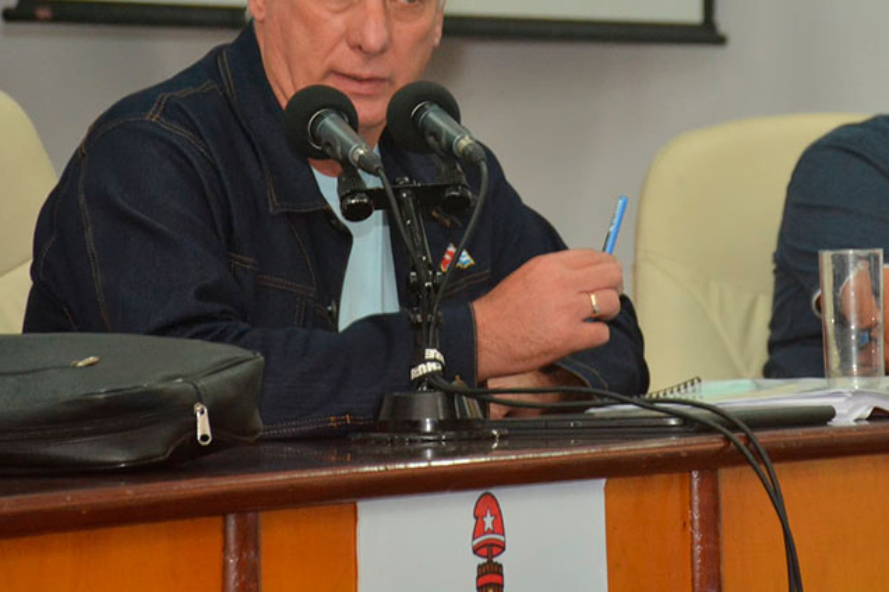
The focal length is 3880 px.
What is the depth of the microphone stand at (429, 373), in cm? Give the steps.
Endpoints: (407, 180), (413, 436)
Physical size ≈ 18.0 cm
Apparent size = √((413 - 407)² + (436 - 180)²) = 256 px
Depth = focal length · physical size / apparent size = 3880 · 18.0 / 256 = 272.8 cm
